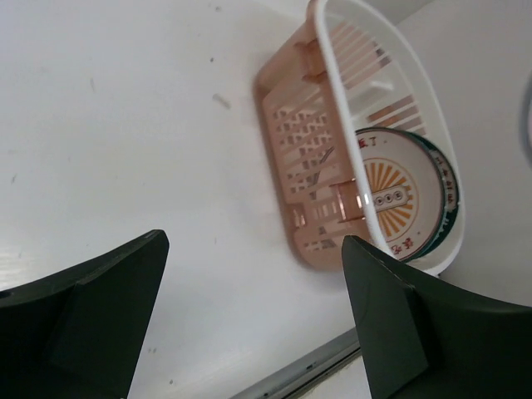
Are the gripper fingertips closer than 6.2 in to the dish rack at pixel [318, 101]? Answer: no
